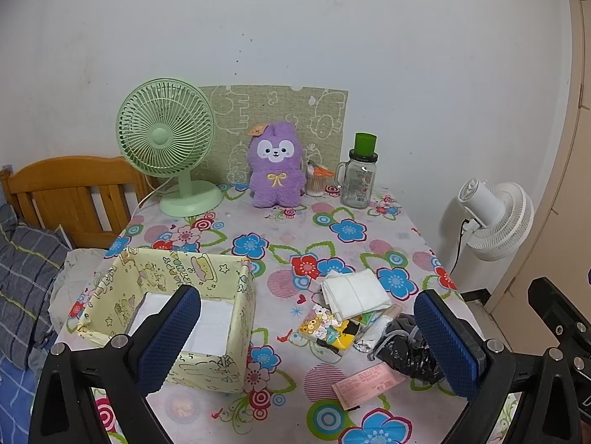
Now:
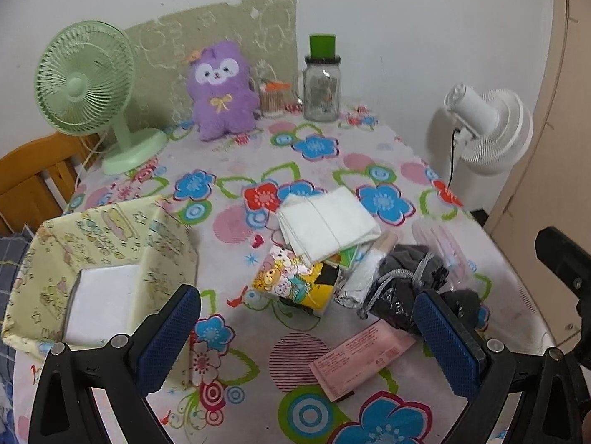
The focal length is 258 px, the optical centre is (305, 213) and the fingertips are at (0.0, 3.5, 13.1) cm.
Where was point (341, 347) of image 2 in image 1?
[355, 376]
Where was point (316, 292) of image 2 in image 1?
[343, 338]
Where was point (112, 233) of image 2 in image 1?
[195, 273]
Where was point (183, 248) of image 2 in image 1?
[252, 295]
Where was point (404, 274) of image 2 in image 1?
[403, 333]
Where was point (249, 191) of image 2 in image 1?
[295, 259]
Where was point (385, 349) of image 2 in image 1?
[384, 380]
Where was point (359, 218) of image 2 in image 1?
[377, 292]
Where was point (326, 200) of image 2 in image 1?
[357, 277]
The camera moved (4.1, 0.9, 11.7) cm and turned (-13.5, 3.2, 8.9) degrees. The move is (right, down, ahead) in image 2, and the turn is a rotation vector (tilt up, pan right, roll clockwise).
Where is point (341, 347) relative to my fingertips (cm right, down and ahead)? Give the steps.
In image 1: (355, 376)
Lens distortion: too large to triangulate
Estimated depth: about 19.8 cm
Right of the camera: about 3.0 cm
Down from the camera: about 11.5 cm
From the fingertips = (right, down, depth) - fingertips = (3.0, 11.5, 19.8) - (0.0, 3.5, 13.1) = (3.0, 8.0, 6.7) cm
Between the fingers? no
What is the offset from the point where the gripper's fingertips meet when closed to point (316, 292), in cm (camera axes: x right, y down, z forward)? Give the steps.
In image 1: (343, 338)
Lens distortion: too large to triangulate
Estimated depth: about 22.0 cm
Right of the camera: about 1.0 cm
Down from the camera: about 7.0 cm
From the fingertips = (right, down, depth) - fingertips = (1.0, 7.0, 22.0) - (0.0, 3.5, 13.1) = (1.0, 3.5, 8.9) cm
Between the fingers? no
